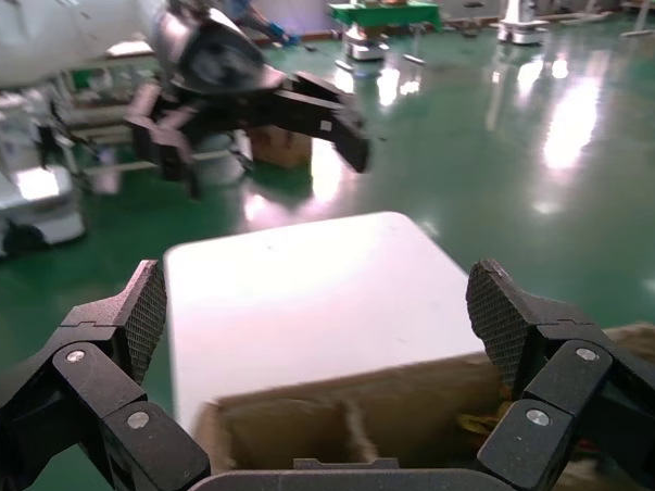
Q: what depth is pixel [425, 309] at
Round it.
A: About 0.82 meters from the camera.
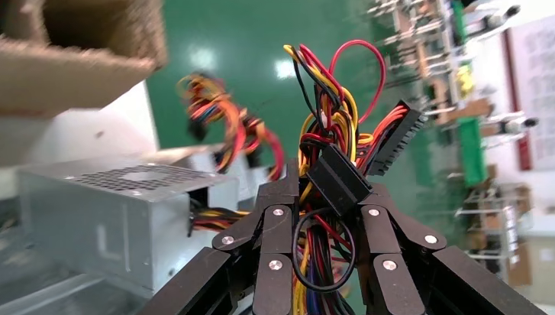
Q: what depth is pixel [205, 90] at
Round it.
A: About 0.45 meters from the camera.
